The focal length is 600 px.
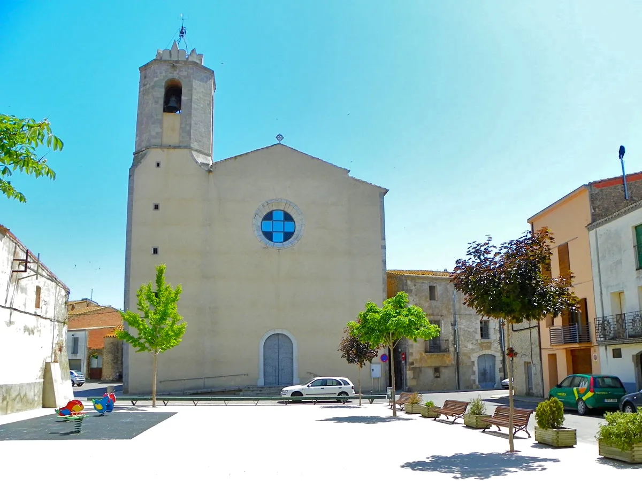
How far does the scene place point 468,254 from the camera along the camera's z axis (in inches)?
479

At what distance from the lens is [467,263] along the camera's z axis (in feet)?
39.9

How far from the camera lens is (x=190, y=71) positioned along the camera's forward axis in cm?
3581

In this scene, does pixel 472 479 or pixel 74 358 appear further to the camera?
pixel 74 358

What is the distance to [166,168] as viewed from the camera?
34469mm

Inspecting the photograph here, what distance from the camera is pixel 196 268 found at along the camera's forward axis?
33.7 m

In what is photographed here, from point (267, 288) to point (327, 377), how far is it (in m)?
6.24

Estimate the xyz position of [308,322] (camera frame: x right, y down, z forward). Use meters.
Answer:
(-0.68, 4.64, 34.34)

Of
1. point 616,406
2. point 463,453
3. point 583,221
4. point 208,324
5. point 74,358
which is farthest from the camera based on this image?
point 74,358

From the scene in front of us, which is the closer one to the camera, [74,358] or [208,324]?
[208,324]

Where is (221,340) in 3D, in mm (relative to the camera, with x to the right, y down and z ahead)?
(-5461, 5491, 33219)

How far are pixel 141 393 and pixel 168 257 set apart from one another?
7350mm

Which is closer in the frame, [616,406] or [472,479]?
[472,479]

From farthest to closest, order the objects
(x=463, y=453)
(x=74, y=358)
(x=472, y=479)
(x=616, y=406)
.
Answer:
(x=74, y=358) > (x=616, y=406) > (x=463, y=453) > (x=472, y=479)

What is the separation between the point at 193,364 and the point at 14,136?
2874 cm

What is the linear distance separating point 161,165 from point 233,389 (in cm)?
1321

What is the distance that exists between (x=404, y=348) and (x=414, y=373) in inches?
62.9

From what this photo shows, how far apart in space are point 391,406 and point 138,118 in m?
22.8

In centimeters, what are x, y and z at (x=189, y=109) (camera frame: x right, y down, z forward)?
(-768, -762, 3516)

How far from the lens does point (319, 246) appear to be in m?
35.4

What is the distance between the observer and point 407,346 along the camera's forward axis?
36250mm

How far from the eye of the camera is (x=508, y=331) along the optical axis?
37.4 ft

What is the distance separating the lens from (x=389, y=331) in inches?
784
